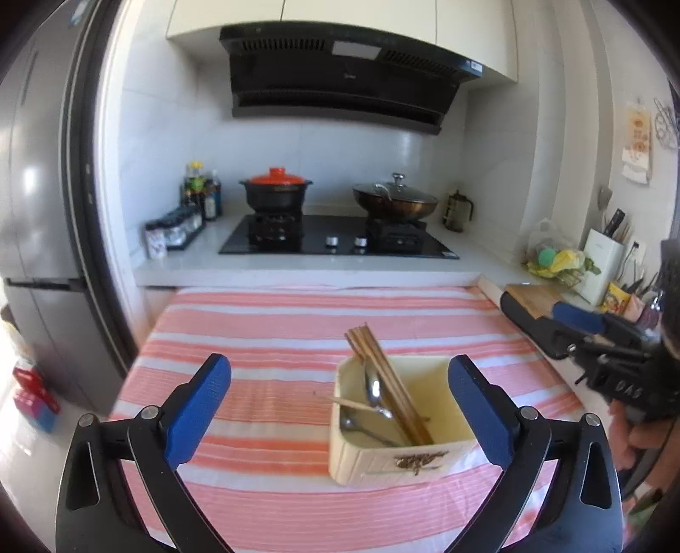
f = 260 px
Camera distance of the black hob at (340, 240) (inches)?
32.7 inches
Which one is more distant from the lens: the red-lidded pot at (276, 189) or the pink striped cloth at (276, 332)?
the red-lidded pot
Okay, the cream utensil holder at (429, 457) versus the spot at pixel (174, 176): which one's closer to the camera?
the cream utensil holder at (429, 457)
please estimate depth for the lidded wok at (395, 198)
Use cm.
76.8 centimeters
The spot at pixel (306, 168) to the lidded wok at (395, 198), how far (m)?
0.487 meters
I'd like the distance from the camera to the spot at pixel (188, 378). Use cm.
37.0 centimeters
